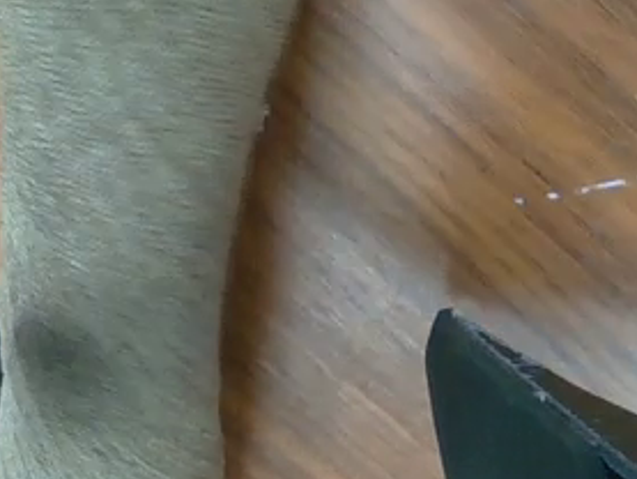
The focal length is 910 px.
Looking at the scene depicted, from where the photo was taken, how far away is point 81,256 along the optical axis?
145 mm

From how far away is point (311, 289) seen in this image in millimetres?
176

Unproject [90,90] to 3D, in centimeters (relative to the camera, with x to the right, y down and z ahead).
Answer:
(-3.4, -2.2, 13.3)

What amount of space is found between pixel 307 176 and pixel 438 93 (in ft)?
0.093

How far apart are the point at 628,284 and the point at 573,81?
37 millimetres

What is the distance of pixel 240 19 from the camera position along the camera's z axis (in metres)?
0.134

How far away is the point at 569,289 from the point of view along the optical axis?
6.37 inches

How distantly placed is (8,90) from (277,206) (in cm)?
5.4

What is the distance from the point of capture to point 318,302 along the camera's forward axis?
0.177 m

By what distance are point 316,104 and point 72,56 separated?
0.045 meters

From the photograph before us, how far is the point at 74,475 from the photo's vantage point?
0.160 m

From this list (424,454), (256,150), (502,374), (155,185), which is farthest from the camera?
(424,454)

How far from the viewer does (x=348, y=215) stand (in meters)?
0.166

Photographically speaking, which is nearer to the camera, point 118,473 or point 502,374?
point 502,374

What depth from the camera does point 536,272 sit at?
162 millimetres

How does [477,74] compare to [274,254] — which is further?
[274,254]

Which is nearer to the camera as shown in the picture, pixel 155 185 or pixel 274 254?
pixel 155 185

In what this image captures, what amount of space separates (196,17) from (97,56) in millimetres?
16

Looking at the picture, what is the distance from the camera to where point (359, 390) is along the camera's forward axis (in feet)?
0.605

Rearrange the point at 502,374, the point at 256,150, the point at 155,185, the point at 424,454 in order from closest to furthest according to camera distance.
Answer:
the point at 502,374 < the point at 155,185 < the point at 256,150 < the point at 424,454

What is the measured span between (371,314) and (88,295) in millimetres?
56

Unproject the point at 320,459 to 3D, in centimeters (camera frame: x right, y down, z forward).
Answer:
(0.0, 4.7, 19.6)

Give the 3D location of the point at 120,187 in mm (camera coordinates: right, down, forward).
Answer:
(-31, -8, 140)
